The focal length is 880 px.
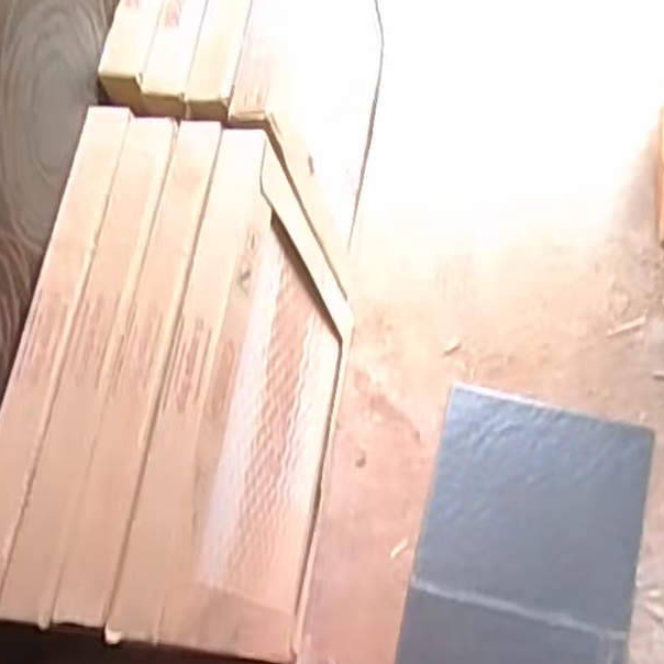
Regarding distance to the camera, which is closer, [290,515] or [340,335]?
[290,515]

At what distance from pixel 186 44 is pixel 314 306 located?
367 mm

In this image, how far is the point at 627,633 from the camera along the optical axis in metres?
1.206

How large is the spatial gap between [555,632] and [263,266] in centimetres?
67.7

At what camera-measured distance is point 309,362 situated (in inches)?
44.93

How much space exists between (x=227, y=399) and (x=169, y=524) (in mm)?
140

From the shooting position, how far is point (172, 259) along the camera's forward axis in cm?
84.9

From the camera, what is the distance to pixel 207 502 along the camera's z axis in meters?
0.821

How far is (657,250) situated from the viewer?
138.0cm

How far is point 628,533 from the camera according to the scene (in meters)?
1.245

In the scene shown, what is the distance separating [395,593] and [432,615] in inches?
2.33

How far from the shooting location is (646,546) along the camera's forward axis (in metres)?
1.242

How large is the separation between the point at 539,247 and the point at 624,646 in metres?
0.605

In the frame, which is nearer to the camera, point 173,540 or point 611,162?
point 173,540

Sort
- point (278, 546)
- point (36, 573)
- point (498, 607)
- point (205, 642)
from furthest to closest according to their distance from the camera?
point (498, 607) → point (278, 546) → point (205, 642) → point (36, 573)

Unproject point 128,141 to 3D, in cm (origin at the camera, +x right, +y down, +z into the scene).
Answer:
(-20.8, -19.5, 89.1)

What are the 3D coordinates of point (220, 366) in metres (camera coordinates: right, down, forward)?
(-0.106, 0.033, 0.830)

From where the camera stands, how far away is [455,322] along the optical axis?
1.369 metres

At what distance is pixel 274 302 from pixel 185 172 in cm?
18.2

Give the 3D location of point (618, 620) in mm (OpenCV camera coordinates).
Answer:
(394, 397, 1213)

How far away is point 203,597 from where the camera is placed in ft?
2.706

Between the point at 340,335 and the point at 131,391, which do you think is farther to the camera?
the point at 340,335

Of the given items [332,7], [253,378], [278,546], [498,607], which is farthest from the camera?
[332,7]
